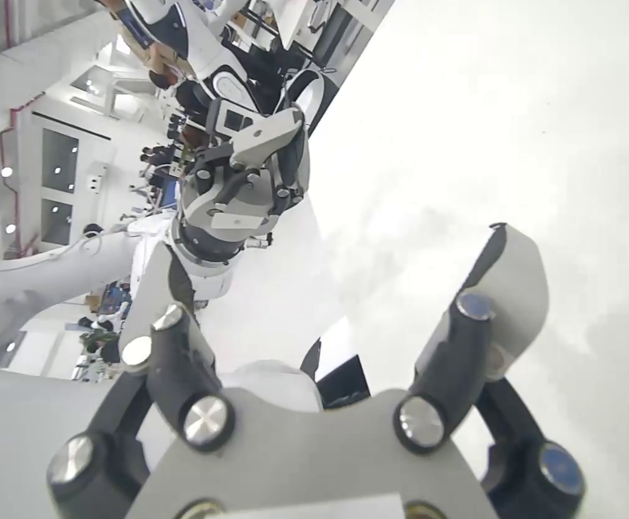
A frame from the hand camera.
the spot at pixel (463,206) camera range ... 25 centimeters
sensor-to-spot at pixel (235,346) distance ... 275 centimeters
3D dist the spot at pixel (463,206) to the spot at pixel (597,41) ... 15 centimeters
